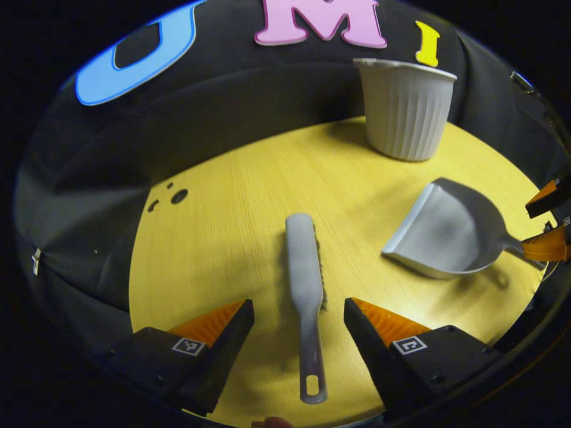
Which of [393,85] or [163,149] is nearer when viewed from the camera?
[393,85]

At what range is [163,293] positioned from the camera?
246mm

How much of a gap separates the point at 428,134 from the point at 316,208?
29.9 cm

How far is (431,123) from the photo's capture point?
24.9 centimetres

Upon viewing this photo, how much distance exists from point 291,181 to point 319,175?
0.188ft

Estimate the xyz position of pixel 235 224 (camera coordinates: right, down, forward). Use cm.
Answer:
(-8.7, 2.1, 32.2)

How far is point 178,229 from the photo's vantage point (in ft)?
1.118

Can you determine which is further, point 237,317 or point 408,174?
point 408,174

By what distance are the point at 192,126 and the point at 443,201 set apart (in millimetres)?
531

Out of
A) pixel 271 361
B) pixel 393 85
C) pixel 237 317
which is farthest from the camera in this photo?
pixel 393 85

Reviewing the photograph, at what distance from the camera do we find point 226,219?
33.5 centimetres

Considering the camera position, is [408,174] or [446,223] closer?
[446,223]

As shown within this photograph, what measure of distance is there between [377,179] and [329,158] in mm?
128

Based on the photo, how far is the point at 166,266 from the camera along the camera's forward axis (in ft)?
0.927

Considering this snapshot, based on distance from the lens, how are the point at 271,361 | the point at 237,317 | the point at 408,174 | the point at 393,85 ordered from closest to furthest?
the point at 237,317
the point at 271,361
the point at 393,85
the point at 408,174

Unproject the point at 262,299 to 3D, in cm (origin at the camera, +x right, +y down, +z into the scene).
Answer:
(-3.0, 12.1, 21.6)

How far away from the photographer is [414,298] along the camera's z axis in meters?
0.170

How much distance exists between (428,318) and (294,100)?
1.693 feet

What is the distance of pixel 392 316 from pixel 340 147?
1.413 ft

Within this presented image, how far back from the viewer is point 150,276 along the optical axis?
0.868 ft

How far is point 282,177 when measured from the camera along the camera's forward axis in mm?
386

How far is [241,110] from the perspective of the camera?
35.2 cm

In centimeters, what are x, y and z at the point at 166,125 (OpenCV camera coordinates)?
(-25.8, -21.5, 30.9)
